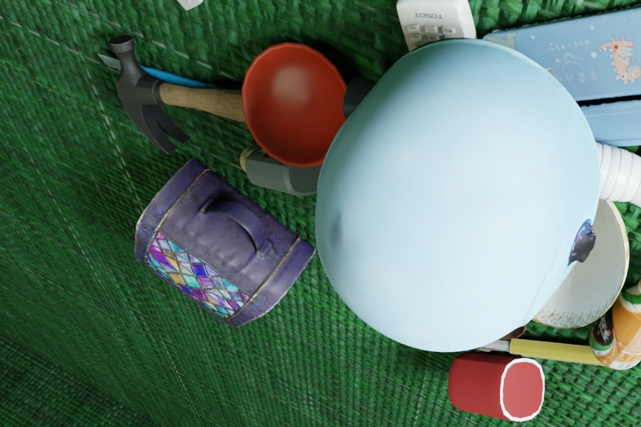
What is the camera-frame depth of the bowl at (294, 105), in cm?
74.0
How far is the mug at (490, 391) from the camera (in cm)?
99.3
